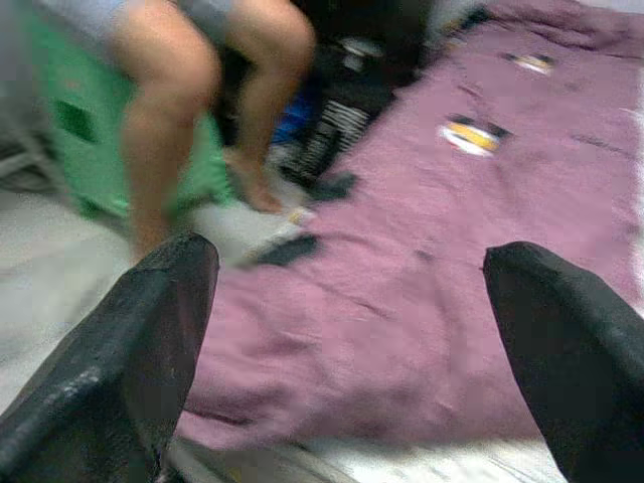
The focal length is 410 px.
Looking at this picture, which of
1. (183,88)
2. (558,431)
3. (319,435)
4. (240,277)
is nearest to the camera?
(558,431)

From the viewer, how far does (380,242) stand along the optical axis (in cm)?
46.0

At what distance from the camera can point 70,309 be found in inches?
35.24

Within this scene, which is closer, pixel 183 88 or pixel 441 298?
pixel 441 298

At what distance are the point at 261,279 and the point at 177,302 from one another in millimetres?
332

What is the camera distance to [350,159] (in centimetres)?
65.3

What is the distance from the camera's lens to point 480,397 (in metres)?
0.29

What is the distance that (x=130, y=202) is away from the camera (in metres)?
0.85

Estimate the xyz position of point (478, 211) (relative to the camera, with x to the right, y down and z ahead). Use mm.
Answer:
(200, -32, 522)

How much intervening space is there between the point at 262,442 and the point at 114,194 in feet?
2.85

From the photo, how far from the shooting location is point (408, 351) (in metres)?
0.30

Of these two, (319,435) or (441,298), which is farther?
(441,298)

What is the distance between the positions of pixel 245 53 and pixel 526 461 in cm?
83.5

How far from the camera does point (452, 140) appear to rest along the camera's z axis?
0.70 meters

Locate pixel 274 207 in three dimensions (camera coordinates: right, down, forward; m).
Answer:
(-0.137, -0.084, 1.180)

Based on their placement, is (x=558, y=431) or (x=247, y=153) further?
(x=247, y=153)

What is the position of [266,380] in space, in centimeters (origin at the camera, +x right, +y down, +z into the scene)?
(-4.1, 10.5, 29.9)

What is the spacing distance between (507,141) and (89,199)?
980 mm

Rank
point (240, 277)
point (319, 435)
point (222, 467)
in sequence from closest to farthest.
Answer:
point (319, 435) → point (222, 467) → point (240, 277)

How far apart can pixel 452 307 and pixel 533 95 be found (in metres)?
0.70

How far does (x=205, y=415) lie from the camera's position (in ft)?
1.00

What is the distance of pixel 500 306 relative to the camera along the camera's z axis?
9.6cm

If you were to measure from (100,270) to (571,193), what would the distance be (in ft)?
3.23
